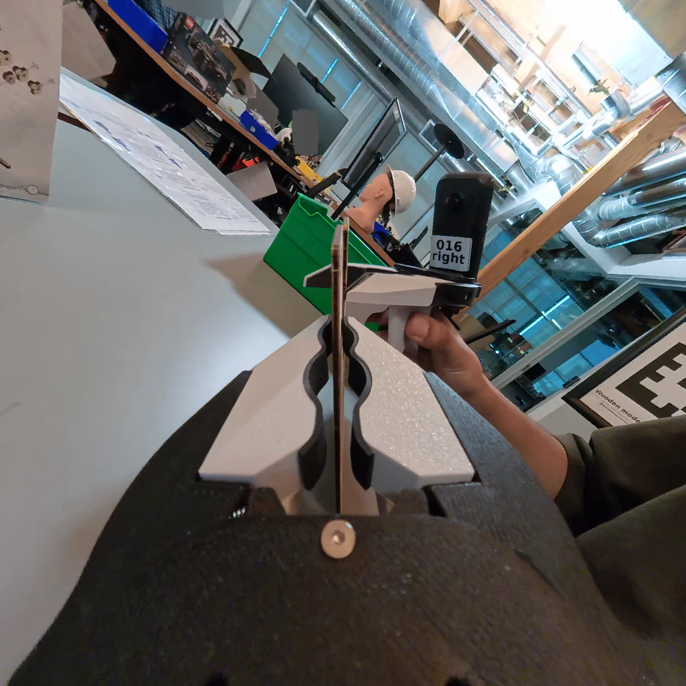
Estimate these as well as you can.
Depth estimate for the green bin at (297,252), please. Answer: 0.400 metres
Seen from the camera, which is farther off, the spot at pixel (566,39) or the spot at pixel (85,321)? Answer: the spot at pixel (566,39)
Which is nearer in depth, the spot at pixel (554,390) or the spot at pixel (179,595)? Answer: the spot at pixel (179,595)
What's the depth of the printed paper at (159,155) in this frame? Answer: 0.415 metres
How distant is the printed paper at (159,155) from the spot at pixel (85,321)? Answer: 0.387 metres
